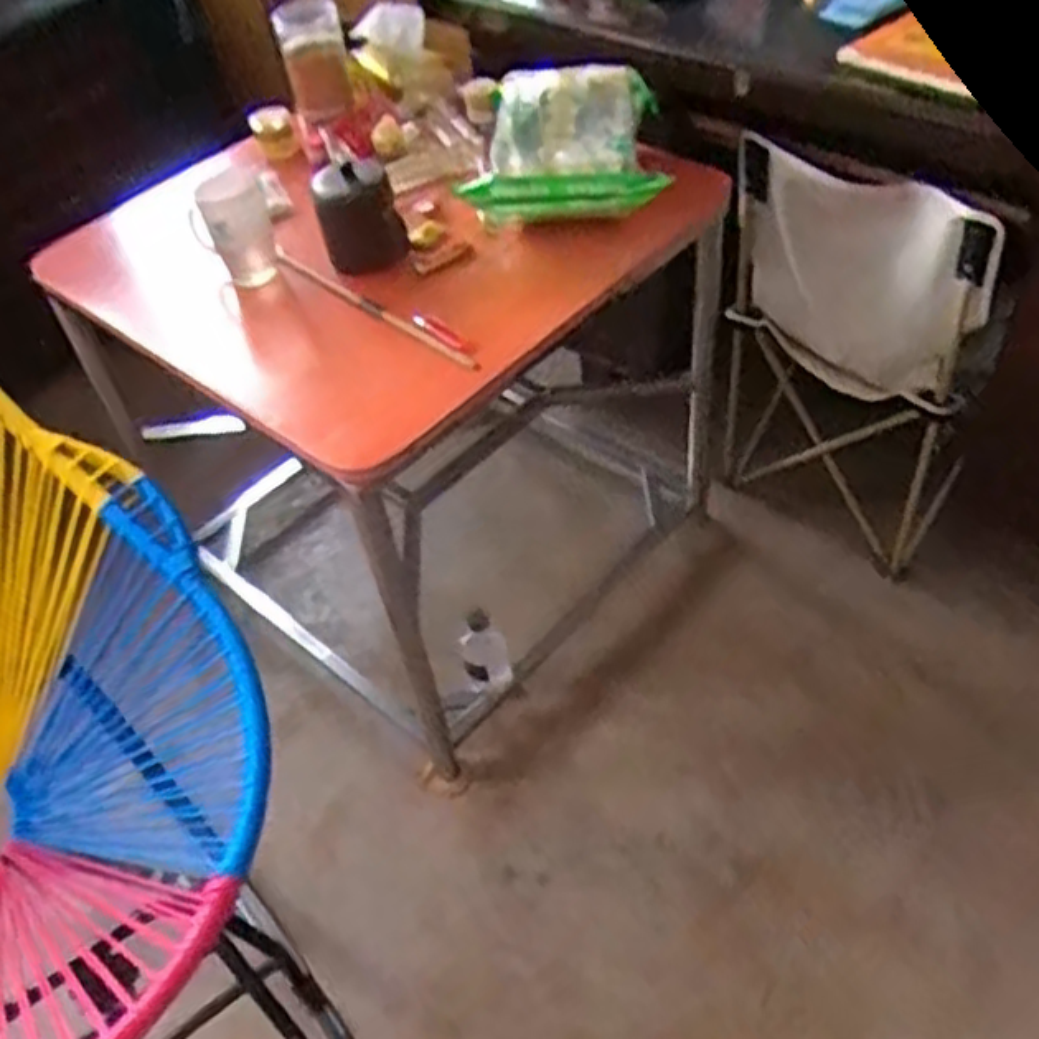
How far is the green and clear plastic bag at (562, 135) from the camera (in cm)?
124.7
